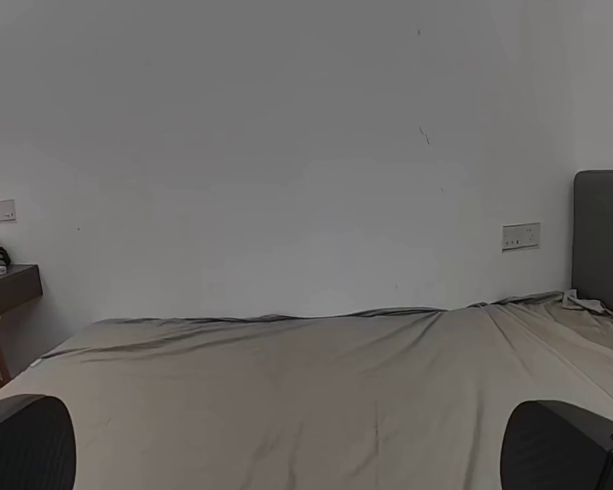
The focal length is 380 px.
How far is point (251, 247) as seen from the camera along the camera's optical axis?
1.34 m

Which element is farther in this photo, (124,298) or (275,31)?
(124,298)

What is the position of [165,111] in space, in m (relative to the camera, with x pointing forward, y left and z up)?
(1.256, 0.505, 0.477)

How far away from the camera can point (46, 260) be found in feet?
4.50

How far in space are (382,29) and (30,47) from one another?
1.45 metres

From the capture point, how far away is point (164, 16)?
118.3cm

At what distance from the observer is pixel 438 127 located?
1.25 meters

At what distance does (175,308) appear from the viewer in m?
1.40

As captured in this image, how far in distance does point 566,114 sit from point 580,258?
1.847 feet

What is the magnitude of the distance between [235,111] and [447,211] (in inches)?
32.65

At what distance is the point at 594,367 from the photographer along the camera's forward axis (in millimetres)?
784

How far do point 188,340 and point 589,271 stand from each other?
1.46m

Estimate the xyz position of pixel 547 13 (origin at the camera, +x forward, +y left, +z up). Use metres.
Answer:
(1.145, -0.979, 0.905)

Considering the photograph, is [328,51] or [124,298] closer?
[328,51]

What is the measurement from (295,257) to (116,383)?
0.72 m

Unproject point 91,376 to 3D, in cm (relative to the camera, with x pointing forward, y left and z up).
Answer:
(93.9, 60.2, -38.5)

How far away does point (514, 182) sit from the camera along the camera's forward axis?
4.215 feet

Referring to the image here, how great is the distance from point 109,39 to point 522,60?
5.217 feet

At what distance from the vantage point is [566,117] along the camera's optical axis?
1.23 m

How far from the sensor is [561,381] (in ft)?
2.52
